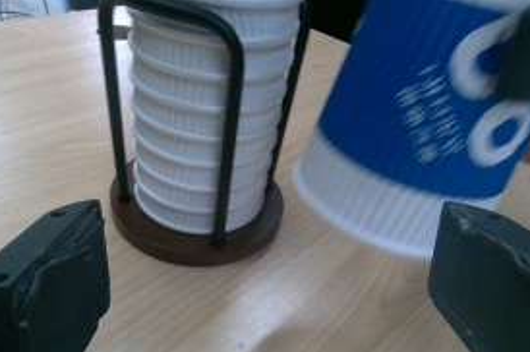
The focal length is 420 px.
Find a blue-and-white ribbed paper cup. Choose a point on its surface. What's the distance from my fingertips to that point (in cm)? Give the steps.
Where the fingertips would meet: at (262, 212), depth ≈ 10.8 cm
Blue-and-white ribbed paper cup: at (418, 142), depth ≈ 12.7 cm
Ahead = object depth - fingertip depth = 12.7 - 10.8 = 1.9 cm
Right of the fingertips ≈ 4.8 cm
Down from the fingertips ≈ -2.2 cm
Straight-line distance = √(ahead² + right² + down²) = √(1.9² + 4.8² + (-2.2)²) = 5.6 cm
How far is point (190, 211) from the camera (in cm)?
22.2
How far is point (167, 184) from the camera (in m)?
0.215
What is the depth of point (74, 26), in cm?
47.2
